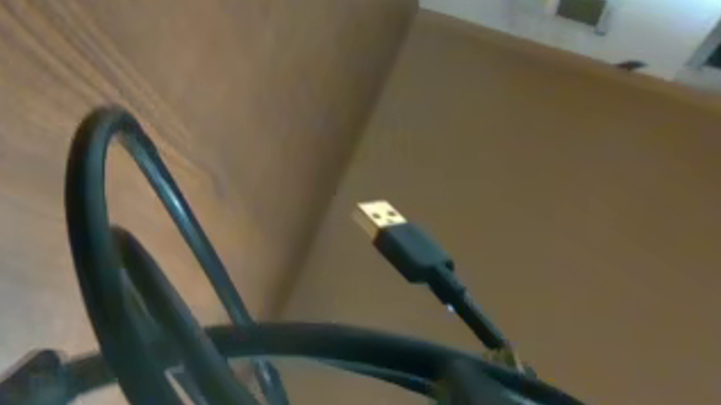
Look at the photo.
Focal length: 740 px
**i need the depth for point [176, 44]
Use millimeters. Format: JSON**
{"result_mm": 474}

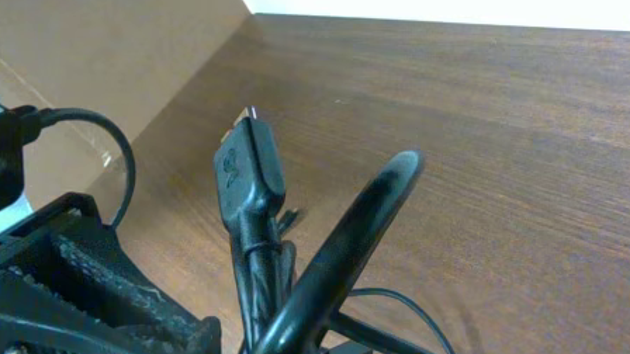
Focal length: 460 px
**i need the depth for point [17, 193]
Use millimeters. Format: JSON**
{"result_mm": 168}

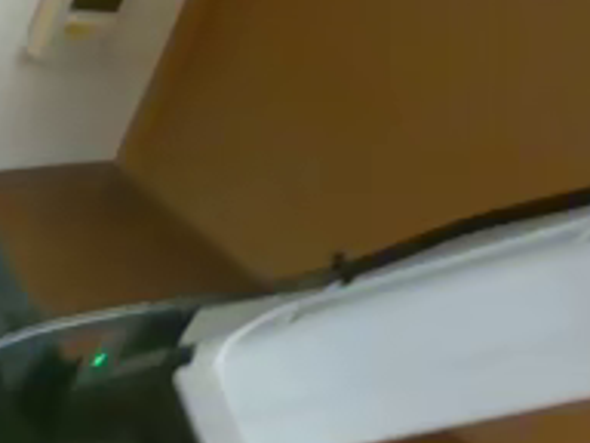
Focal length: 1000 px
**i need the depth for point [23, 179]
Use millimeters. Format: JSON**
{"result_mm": 1053}

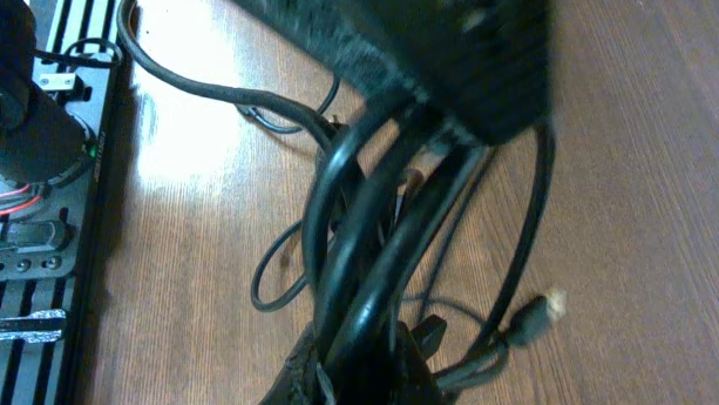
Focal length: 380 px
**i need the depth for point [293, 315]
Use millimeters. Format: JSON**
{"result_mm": 292}

